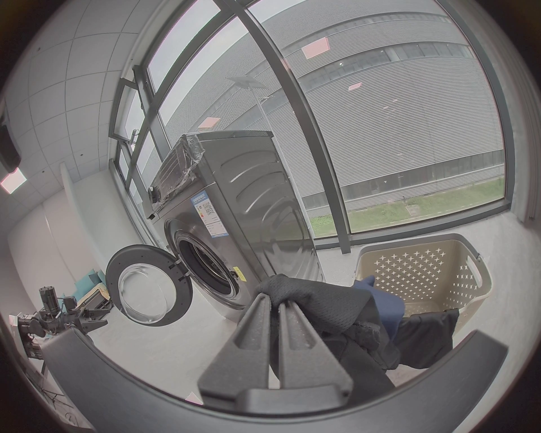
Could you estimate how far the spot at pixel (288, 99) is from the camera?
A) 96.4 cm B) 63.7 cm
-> B)
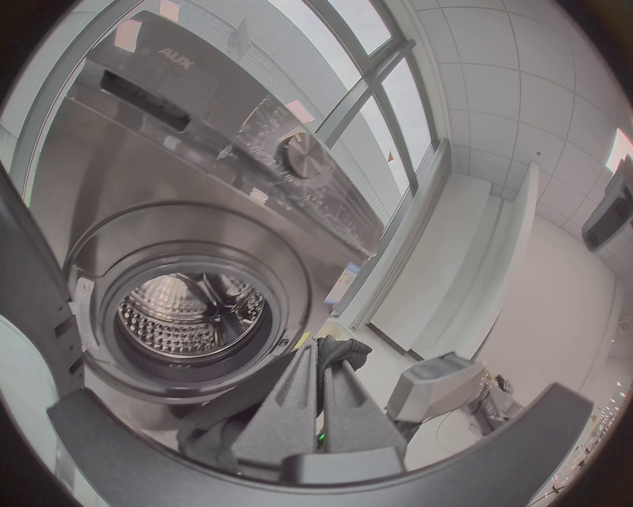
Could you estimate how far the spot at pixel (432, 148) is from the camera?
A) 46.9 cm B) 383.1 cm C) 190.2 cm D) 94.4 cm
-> C)
